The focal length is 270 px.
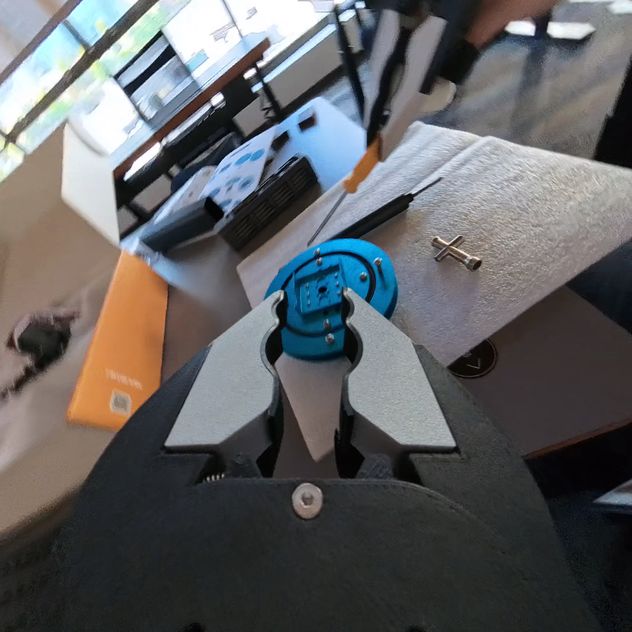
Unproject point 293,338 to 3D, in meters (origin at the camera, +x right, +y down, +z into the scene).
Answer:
(-0.018, 0.018, 0.213)

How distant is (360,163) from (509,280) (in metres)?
0.180

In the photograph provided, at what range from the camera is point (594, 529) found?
21.0 centimetres

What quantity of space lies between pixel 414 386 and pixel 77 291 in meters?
0.558

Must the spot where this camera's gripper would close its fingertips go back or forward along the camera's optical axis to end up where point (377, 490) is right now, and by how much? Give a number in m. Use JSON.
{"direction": "back", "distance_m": 0.101}

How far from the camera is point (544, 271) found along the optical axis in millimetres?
184

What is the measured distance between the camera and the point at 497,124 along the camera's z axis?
4.284 feet

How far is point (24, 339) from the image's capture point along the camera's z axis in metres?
0.313

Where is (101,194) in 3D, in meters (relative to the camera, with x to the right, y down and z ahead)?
(-0.366, -0.209, 0.454)

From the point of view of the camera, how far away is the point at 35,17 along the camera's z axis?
213.5 cm

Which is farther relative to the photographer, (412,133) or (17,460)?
(412,133)

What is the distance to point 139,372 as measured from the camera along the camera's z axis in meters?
0.311

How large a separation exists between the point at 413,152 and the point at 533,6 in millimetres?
137

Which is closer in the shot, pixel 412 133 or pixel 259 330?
pixel 259 330

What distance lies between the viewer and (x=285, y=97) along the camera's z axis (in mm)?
2760

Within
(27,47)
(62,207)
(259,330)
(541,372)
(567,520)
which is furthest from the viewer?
(27,47)

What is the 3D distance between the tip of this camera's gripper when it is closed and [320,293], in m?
0.073

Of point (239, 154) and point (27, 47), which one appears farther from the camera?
point (27, 47)

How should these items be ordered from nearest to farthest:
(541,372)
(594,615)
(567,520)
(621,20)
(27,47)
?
(541,372) → (594,615) → (567,520) → (621,20) → (27,47)

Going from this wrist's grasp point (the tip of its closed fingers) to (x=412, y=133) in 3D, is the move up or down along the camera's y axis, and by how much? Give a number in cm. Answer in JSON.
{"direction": "up", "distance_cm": 22.5}

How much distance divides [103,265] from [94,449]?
0.293 metres

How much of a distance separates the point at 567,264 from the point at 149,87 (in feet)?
7.697

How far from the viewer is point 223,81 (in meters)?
1.065

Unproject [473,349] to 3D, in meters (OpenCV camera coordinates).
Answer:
(0.108, 0.023, 0.182)

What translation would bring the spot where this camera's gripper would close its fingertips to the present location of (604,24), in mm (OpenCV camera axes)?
(1426, -1424, 1156)

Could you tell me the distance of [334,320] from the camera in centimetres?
20.6

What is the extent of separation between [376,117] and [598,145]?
52.3 centimetres
